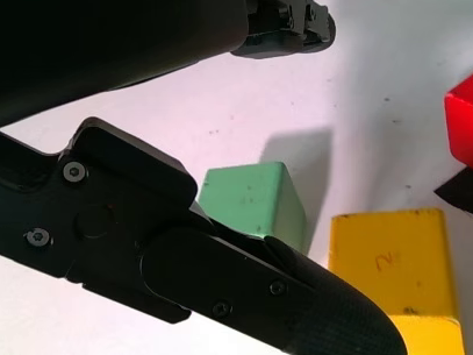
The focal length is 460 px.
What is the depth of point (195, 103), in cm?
39.0
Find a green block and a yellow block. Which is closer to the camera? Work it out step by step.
Green block: at (253, 199), depth: about 22.7 cm
Yellow block: at (391, 255), depth: about 18.2 cm
Comparison: 18.2 < 22.7
Closer: yellow block
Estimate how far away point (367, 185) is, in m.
0.27
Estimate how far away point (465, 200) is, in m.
0.24
